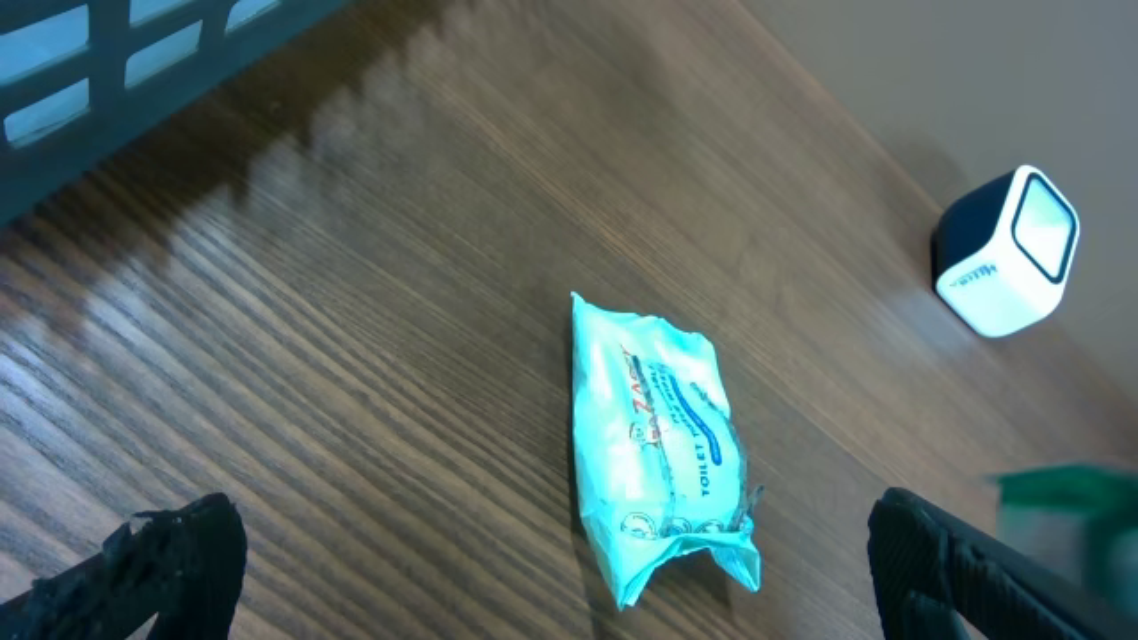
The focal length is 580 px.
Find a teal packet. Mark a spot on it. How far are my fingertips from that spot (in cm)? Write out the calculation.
Where the fingertips would meet: at (565, 525), depth ≈ 9.5 cm
Teal packet: at (662, 461), depth ≈ 20.7 cm
Forward = object depth − fingertip depth = 20.7 − 9.5 = 11.2 cm
Right of the fingertips ≈ 3.4 cm
Down from the fingertips ≈ 1.6 cm
Distance = √(forward² + right² + down²) = √(11.2² + 3.4² + 1.6²) = 11.8 cm
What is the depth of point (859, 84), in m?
0.554
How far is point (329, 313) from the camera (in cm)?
20.3
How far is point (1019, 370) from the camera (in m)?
0.528
